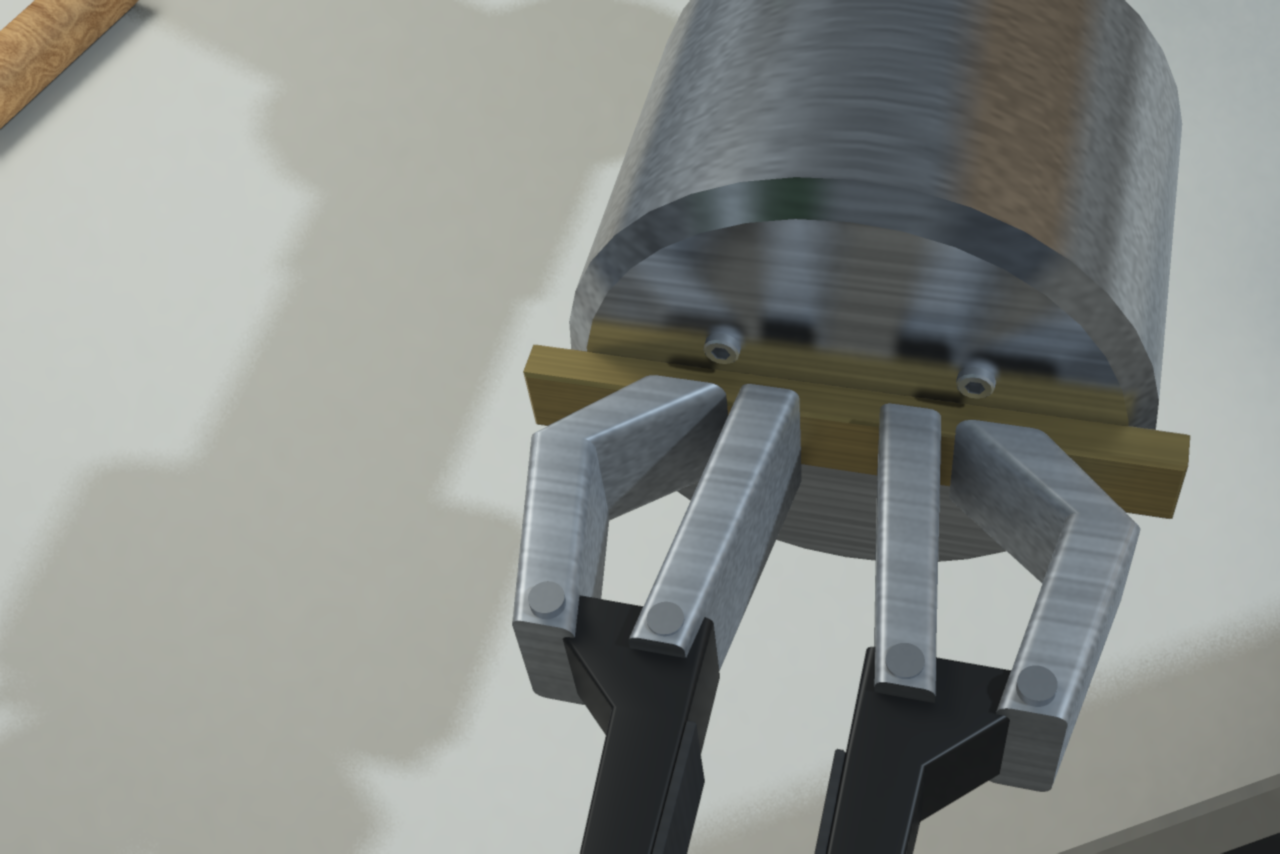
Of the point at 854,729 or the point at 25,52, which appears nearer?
the point at 854,729

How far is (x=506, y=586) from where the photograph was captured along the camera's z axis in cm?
41.5

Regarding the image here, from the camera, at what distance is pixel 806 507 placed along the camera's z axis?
24.3 cm

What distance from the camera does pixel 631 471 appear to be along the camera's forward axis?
219mm

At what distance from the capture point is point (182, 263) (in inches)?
20.66

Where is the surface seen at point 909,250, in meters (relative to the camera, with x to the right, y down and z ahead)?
(0.033, -0.021, 0.193)

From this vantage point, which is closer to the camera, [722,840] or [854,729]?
[854,729]

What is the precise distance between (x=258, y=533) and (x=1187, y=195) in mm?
271

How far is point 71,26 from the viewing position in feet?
1.952

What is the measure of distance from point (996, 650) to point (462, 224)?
0.730 feet

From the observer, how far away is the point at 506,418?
1.470 ft

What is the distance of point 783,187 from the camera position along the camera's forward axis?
0.637 ft

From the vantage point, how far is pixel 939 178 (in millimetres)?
192

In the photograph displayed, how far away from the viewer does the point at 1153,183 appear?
0.216 metres

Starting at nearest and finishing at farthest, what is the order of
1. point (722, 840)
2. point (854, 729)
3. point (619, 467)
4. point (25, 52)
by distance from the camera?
point (854, 729) → point (619, 467) → point (722, 840) → point (25, 52)

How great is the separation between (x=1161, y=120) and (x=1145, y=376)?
42 millimetres

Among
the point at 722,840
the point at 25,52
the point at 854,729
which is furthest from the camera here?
the point at 25,52

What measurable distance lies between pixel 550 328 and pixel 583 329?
24.1 centimetres

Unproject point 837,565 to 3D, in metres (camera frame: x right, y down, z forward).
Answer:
(0.048, 0.034, 0.392)

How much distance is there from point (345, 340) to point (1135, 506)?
0.314 metres

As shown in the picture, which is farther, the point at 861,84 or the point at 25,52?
the point at 25,52

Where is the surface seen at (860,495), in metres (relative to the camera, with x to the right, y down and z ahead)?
(0.033, 0.010, 0.237)

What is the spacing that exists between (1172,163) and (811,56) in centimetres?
5.8
